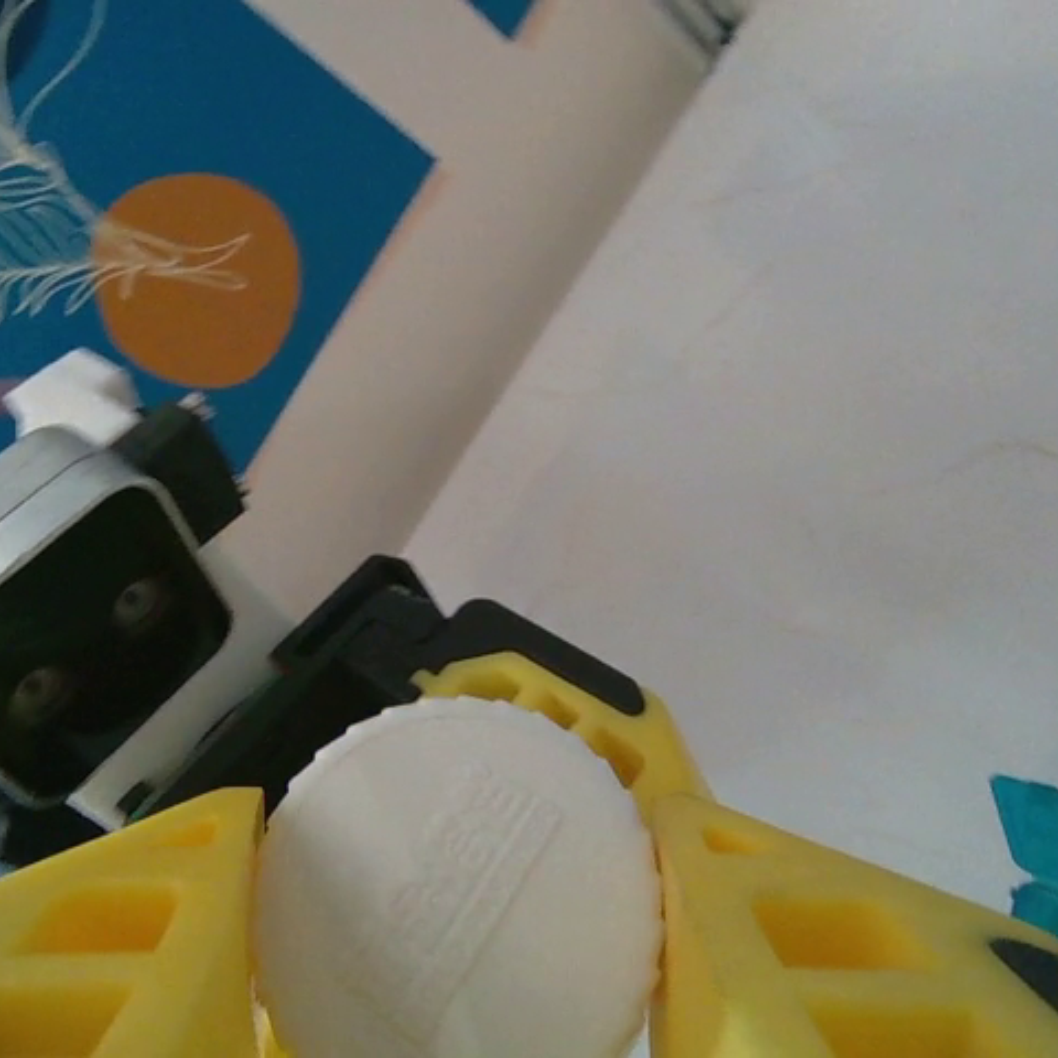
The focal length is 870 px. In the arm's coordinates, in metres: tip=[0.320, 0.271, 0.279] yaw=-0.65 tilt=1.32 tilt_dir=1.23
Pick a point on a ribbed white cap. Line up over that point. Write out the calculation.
Ribbed white cap: at (461, 893)
Where the gripper would land: (464, 838)
Offset right in the picture: about 0.007 m
Offset up in the picture: about -0.010 m
Picture right, in the arm's axes = (cos(yaw), sin(yaw)) = (cos(-0.65), sin(-0.65)) = (0.796, -0.605)
Picture up, in the arm's axes = (-sin(yaw), cos(yaw)) = (0.605, 0.796)
Move = offset right * picture right + offset up * picture up = 0.007 * (0.796, -0.605) + (-0.010) * (0.605, 0.796) = (0.000, -0.012) m
Target = tip + move = (0.320, 0.271) + (0.000, -0.012) = (0.320, 0.259) m
Length of the move = sqrt(0.000^2 + (-0.012)^2) = 0.012 m
Lined up already (within 0.02 m)? 0.012 < 0.02, so yes
